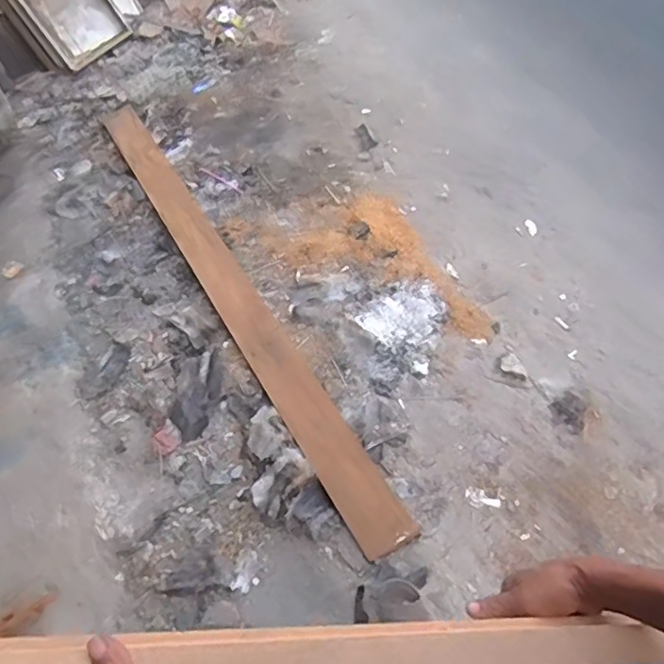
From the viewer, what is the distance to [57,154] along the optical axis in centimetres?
237.7

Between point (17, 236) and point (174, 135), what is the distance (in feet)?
2.462

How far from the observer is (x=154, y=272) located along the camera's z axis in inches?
80.21

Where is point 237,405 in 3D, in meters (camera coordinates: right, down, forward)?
(-0.287, 0.221, 1.697)

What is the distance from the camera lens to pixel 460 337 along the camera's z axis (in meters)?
1.761

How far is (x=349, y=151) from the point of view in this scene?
89.67 inches

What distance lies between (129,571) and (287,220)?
1275 mm

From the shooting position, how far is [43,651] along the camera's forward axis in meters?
0.422

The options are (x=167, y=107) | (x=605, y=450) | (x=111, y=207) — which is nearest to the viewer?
(x=605, y=450)

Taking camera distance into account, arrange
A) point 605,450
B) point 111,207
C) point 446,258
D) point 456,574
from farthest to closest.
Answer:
1. point 111,207
2. point 446,258
3. point 605,450
4. point 456,574

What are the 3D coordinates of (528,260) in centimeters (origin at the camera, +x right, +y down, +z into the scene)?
(66.4, -24.0, 189.3)

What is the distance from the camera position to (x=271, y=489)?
151.8 centimetres

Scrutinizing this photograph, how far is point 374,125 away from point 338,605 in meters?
1.800

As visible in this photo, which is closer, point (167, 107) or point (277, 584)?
point (277, 584)

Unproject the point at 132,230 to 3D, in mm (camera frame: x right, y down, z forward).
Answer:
(-767, -390, 2157)

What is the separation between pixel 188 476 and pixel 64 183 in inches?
54.27

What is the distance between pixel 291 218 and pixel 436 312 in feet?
2.211

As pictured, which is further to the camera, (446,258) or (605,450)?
(446,258)

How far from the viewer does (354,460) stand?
1519 millimetres

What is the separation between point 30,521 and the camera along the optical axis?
150.7 cm

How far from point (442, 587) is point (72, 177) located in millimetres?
2028

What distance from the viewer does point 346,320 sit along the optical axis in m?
1.833

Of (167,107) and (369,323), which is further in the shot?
(167,107)
